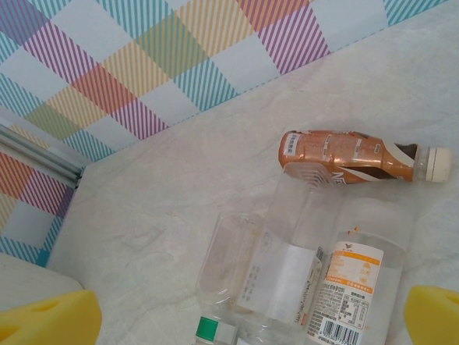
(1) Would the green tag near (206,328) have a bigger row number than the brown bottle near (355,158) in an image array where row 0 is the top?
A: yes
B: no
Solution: A
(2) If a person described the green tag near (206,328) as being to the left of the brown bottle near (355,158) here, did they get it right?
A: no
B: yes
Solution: B
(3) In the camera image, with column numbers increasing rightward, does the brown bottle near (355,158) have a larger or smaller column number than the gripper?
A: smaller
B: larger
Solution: B
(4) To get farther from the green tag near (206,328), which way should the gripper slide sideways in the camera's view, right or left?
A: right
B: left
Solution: A
